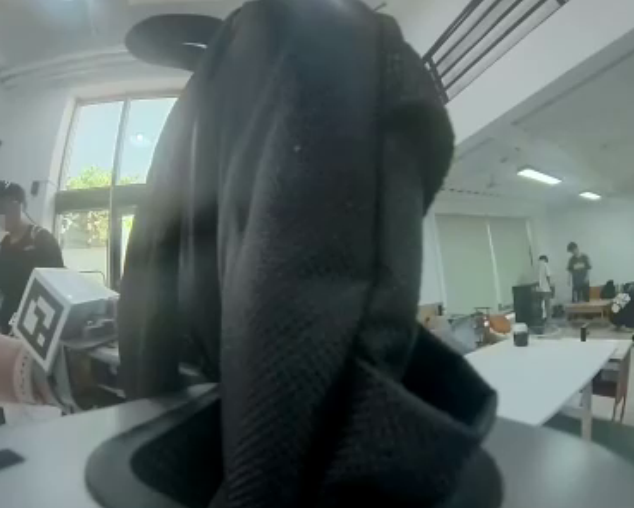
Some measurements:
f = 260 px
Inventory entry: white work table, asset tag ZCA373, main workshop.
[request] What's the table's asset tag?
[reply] The table's asset tag is ZCA373.
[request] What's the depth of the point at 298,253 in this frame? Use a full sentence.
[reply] The estimated depth of the point at 298,253 from the camera is 0.07 metres.
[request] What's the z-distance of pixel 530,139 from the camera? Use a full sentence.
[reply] From the viewpoint of this photo, pixel 530,139 is 2.62 metres away.
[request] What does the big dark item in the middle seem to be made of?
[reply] It seems to be made of textured woven or knit fabric.
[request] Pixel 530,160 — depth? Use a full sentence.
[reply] The distance between the camera and pixel 530,160 comes out to 3.14 metres.
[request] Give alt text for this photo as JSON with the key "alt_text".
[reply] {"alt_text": "A large dark piece of fabric blocks the middle of the view in a bright room with white tables, tall windows and a few people in the background."}
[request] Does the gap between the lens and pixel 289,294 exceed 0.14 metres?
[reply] no
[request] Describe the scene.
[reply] A dark, draped item fills the center of the view in a bright indoor workspace. On the left are a person by a tall window and a white box-like object with a black-and-white square marker. On the right are a white table and two people standing farther back.
